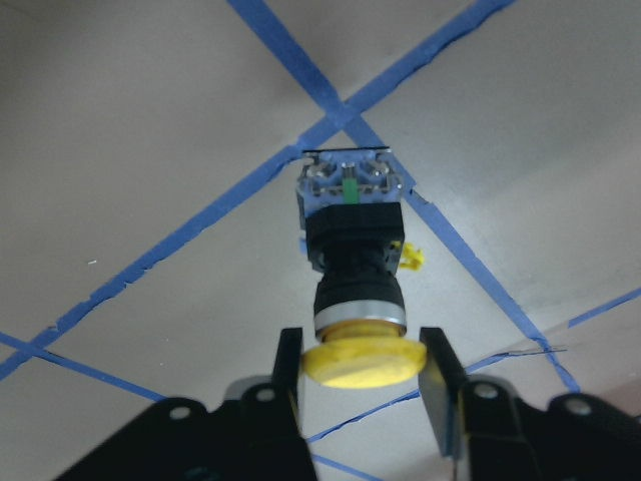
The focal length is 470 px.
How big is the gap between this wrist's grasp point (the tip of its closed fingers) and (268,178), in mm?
99

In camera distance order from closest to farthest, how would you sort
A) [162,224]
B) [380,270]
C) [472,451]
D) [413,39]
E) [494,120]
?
[472,451] < [380,270] < [413,39] < [494,120] < [162,224]

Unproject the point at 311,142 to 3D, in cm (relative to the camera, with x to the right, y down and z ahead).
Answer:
(-0.7, -4.3, 20.7)

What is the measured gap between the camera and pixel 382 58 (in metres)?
0.180

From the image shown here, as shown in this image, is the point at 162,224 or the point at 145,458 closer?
the point at 145,458

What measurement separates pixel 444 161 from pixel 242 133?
0.312ft

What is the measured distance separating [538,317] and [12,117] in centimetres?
34.5

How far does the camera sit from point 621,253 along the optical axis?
0.298 metres

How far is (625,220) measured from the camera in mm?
273

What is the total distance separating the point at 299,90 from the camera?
0.612ft

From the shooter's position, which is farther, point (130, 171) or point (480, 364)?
point (480, 364)

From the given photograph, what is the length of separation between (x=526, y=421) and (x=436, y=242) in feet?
0.558

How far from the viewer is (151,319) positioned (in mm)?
300

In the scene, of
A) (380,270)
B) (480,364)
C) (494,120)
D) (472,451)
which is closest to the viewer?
(472,451)

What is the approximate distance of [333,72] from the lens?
182 millimetres

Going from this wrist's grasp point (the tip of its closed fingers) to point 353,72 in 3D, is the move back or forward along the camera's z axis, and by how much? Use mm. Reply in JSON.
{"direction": "forward", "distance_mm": 24}

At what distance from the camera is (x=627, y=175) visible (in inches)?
9.63

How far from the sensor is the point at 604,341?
39.6 cm

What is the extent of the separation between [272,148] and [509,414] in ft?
0.479

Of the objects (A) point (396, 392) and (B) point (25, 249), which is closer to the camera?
(B) point (25, 249)

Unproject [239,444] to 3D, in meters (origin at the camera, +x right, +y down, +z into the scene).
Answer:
(-0.016, 0.037, 0.085)

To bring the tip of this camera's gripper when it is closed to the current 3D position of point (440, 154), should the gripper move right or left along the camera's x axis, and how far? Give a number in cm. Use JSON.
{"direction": "right", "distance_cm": 4.1}

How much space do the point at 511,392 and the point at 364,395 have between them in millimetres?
321

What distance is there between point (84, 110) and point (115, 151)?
21mm

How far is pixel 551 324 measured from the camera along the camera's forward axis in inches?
14.25

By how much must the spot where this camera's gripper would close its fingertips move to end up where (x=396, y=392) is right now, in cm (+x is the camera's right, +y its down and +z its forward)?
(4.9, 9.8, 25.8)

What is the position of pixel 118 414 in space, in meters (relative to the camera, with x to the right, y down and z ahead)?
(-0.176, 0.147, 0.391)
